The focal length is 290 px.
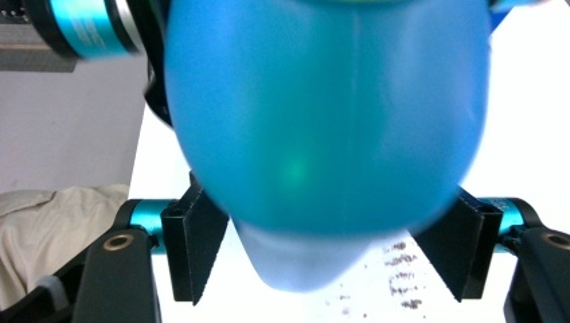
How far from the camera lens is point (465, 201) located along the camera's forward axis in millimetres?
68

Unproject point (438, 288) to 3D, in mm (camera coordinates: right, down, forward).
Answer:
(126, 104, 237)

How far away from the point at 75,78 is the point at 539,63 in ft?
4.31

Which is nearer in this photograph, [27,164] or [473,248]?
[473,248]

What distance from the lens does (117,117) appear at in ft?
3.30

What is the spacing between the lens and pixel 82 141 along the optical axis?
0.96 metres

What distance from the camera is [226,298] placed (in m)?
0.23

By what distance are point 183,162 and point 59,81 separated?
43.60 inches

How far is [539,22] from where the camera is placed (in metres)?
0.39

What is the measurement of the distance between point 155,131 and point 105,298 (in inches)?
10.89

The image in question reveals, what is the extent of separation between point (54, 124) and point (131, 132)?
10.59 inches

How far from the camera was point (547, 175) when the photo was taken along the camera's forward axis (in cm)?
28.7

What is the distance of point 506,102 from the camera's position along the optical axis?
12.92 inches

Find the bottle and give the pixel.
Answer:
[323,115]

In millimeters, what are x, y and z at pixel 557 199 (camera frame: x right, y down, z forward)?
(259, 37, 276)

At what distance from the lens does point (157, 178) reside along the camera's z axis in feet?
0.90

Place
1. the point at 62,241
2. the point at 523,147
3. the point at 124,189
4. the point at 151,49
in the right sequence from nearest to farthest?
the point at 151,49 < the point at 523,147 < the point at 62,241 < the point at 124,189

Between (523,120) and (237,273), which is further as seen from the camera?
(523,120)
